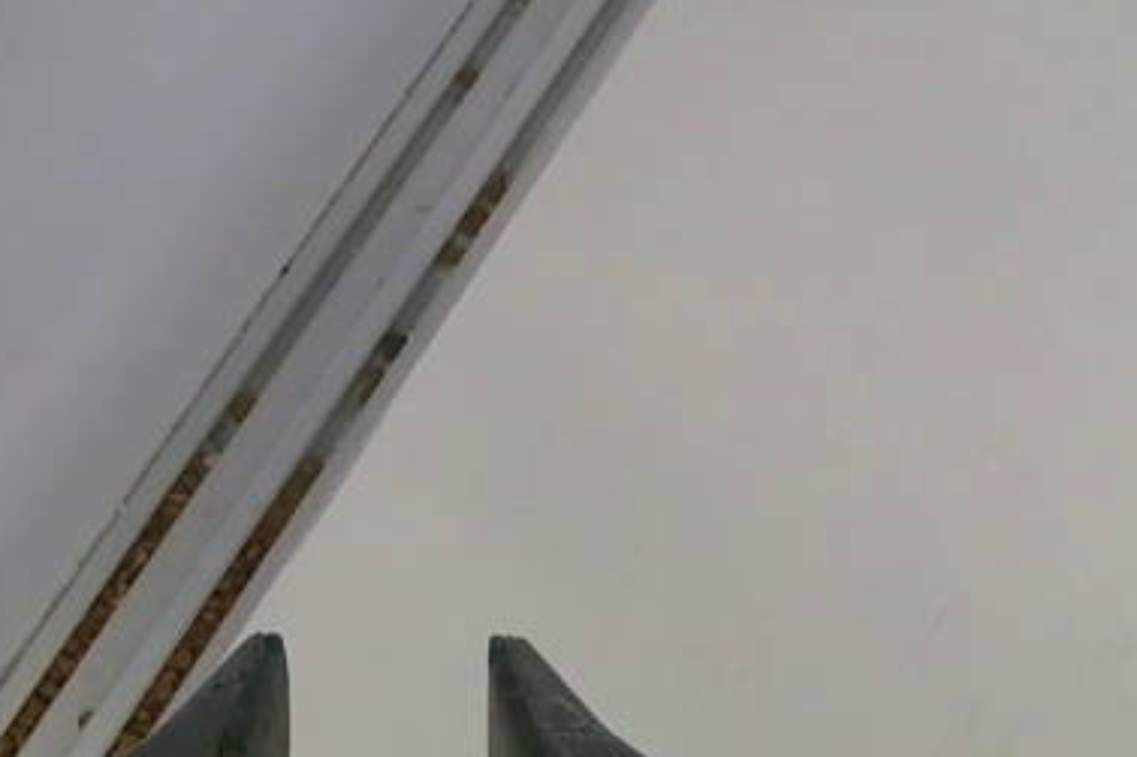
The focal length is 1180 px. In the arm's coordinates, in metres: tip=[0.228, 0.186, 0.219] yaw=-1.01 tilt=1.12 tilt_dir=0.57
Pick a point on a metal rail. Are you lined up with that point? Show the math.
Metal rail: at (336, 372)
Spot straight below the gripper: (408, 754)
Error right in the picture ≈ -0.023 m
Error up in the picture ≈ 0.129 m
Picture right, in the arm's axes = (cos(yaw), sin(yaw)) = (cos(-1.01), sin(-1.01)) = (0.532, -0.847)
Picture up, in the arm's axes = (-sin(yaw), cos(yaw)) = (0.847, 0.532)
Move = error right · picture right + error up · picture up = -0.023 · (0.532, -0.847) + 0.129 · (0.847, 0.532) = (0.097, 0.088) m
Target = tip + move = (0.228, 0.186) + (0.097, 0.088) = (0.325, 0.274) m
Distance to move = √(0.097² + 0.088²) = 0.131 m
Lined up (within 0.02 m)? 0.131 ≥ 0.02, so no
